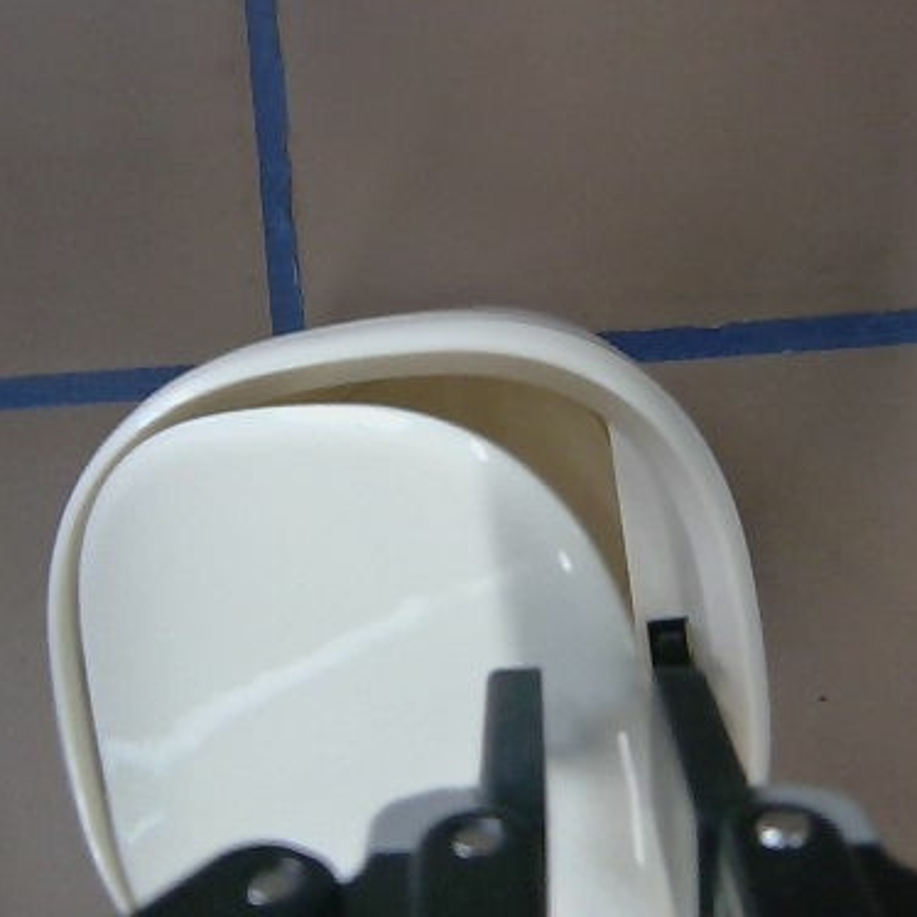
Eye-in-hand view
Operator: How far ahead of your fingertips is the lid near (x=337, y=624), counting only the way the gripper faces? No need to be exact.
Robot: Approximately 4 cm
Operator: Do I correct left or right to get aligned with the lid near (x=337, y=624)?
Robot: Left
